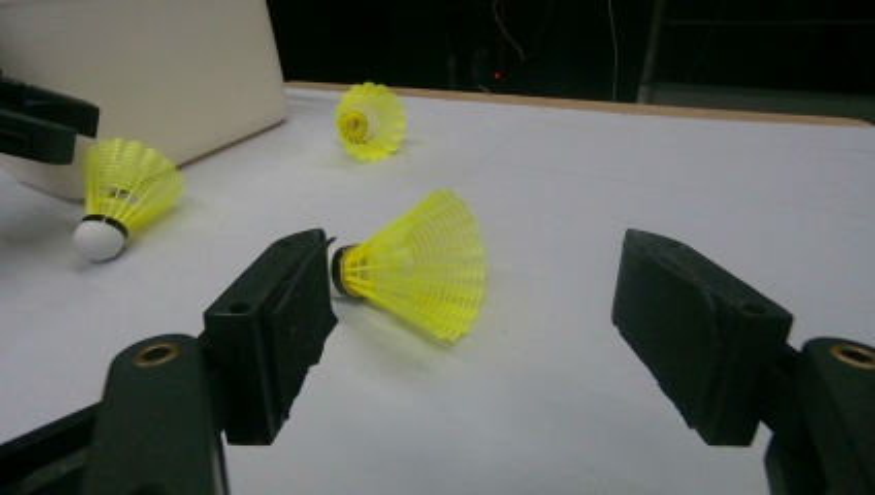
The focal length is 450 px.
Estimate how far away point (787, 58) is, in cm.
123.9
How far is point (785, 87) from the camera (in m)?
1.27
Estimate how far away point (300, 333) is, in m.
0.08
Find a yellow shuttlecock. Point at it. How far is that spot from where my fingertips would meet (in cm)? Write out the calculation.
Where the fingertips would meet: pixel (472, 273), depth ≈ 11.2 cm
Yellow shuttlecock: pixel (413, 269), depth ≈ 20.6 cm
Ahead = object depth − fingertip depth = 20.6 − 11.2 = 9.4 cm
Right of the fingertips ≈ -1.9 cm
Down from the fingertips ≈ 0.4 cm
Straight-line distance = √(ahead² + right² + down²) = √(9.4² + (-1.9)² + 0.4²) = 9.6 cm
